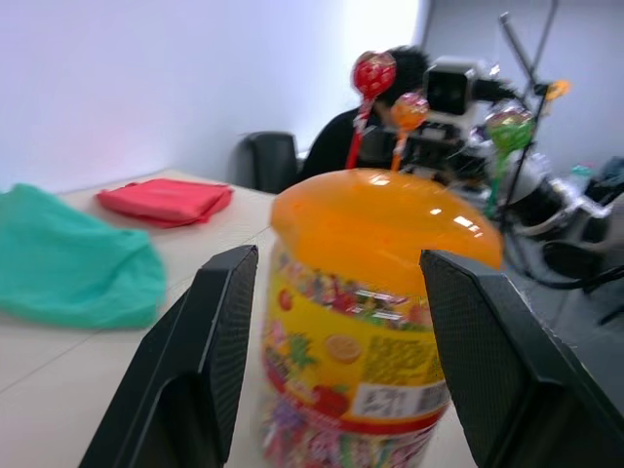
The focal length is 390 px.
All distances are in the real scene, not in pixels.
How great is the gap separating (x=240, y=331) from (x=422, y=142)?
29.1cm

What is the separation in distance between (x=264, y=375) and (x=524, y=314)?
20.4cm

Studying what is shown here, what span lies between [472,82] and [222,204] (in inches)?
20.24

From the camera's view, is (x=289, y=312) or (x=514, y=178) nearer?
(x=289, y=312)

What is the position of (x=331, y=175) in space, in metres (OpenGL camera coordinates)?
(0.012, 0.037, -0.237)

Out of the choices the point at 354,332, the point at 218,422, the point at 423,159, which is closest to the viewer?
the point at 218,422

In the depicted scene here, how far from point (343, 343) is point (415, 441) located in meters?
0.092

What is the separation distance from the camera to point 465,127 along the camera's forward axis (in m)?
0.313

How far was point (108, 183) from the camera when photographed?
0.762 metres

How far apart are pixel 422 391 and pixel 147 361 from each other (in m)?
0.182

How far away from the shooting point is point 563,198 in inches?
16.45

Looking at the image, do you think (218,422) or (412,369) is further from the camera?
(412,369)

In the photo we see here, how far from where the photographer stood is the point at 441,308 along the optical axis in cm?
9.0

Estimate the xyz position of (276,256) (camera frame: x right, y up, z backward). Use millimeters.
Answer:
(-20, -12, -222)

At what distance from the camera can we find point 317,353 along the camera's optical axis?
20.4cm

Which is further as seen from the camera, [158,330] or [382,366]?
[382,366]

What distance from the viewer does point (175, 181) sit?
2.441 feet

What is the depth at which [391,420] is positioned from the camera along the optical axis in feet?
0.701

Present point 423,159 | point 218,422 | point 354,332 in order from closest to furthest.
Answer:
point 218,422
point 354,332
point 423,159

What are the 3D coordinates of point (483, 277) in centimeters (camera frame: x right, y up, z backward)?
(3.3, -0.8, -7.4)

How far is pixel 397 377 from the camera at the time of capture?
0.199 m

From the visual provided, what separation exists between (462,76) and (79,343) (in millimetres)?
400

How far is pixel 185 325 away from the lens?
0.213 ft
